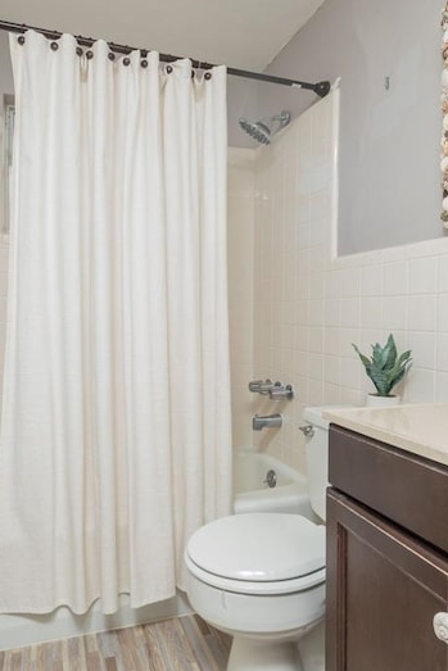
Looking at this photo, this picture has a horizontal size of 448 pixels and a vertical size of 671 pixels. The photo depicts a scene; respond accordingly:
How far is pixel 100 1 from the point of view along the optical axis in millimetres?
1852

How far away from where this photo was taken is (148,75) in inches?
64.8

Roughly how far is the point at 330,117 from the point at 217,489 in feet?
4.91

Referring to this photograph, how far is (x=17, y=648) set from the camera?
1559 mm

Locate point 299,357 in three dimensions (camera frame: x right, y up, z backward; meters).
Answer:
(0.33, -0.09, -2.13)

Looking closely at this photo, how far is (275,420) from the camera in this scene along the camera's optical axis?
7.33 ft

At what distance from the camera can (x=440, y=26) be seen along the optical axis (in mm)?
1347

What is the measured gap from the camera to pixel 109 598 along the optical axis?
1618 millimetres

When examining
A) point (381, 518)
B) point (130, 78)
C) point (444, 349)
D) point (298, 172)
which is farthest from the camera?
point (298, 172)

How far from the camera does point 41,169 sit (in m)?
1.53

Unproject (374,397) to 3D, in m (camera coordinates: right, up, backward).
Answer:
(0.45, -0.18, -1.48)

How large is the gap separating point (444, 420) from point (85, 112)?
1474 mm

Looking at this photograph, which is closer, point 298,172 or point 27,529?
point 27,529

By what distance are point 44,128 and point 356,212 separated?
3.71ft

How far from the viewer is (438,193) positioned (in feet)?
4.56

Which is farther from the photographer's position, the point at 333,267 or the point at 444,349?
the point at 333,267

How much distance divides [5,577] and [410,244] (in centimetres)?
166

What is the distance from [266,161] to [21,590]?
7.08ft

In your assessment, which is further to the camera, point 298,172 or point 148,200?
point 298,172

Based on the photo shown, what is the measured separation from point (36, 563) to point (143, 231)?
1168 millimetres

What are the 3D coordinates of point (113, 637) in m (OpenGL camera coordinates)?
(-0.38, -1.02, -1.64)

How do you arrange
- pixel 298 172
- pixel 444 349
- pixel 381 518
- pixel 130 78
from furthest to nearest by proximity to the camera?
pixel 298 172, pixel 130 78, pixel 444 349, pixel 381 518

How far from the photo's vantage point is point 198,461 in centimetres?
174
